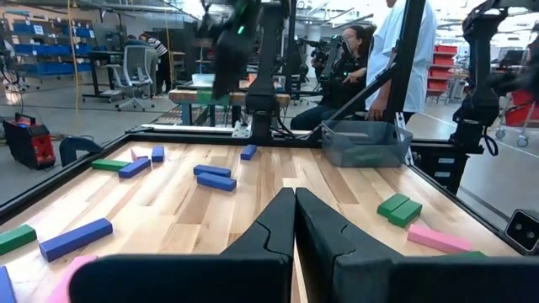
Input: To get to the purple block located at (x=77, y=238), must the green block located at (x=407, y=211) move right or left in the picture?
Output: left
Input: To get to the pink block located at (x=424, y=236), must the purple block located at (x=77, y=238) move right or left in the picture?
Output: right
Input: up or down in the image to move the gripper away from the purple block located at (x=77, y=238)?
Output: up
